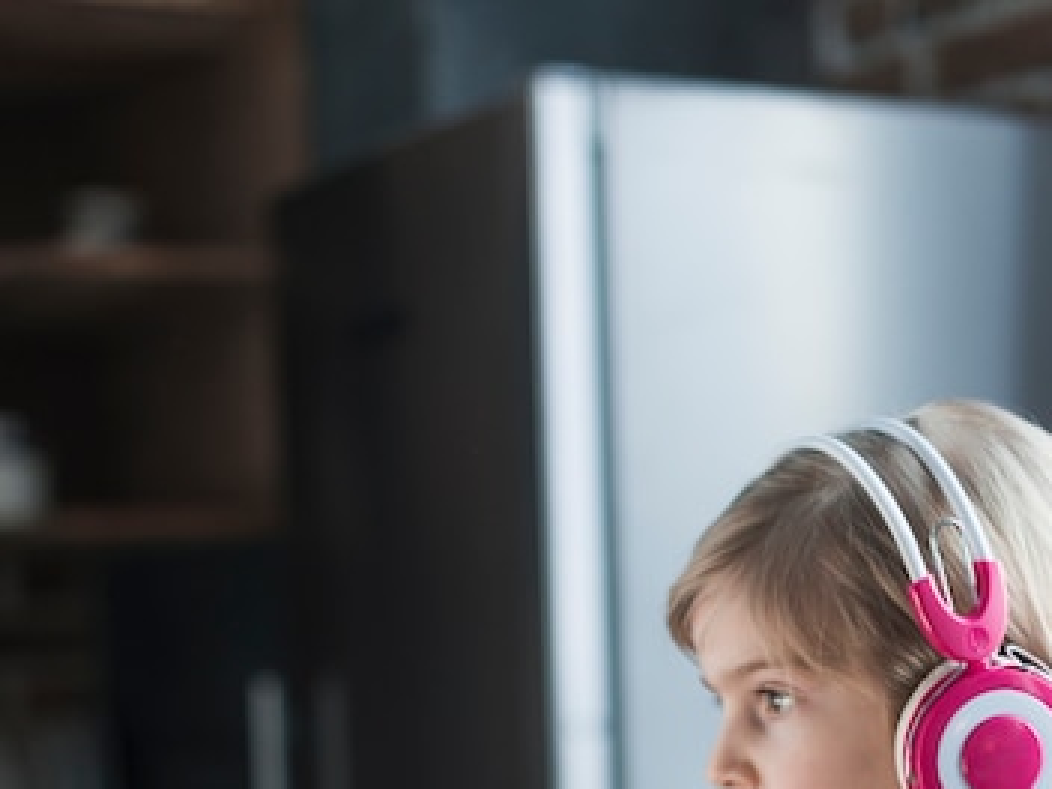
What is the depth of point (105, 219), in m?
3.83
